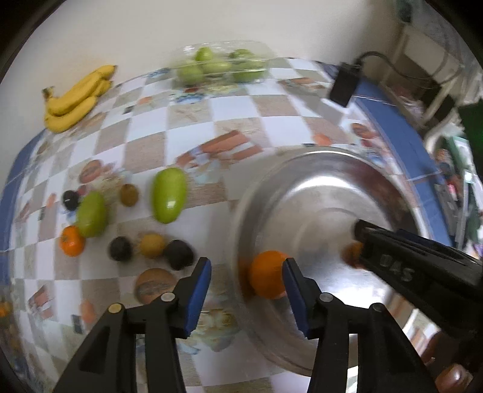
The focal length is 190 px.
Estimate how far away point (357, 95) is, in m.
0.30
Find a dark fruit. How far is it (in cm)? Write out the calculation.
Pixel: (180, 255)
Edges: (169, 242), (187, 266)
Size in pixels = √((187 - 169)² + (266 - 242)²) = 30 px
Actual size ≈ 2.5 cm
Distance = focal length · actual size / size in pixels = 190 · 2.5 / 30 = 15.8 cm
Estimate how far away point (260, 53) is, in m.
0.28
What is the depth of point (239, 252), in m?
0.14
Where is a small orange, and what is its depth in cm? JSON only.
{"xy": [265, 279], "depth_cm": 13.3}
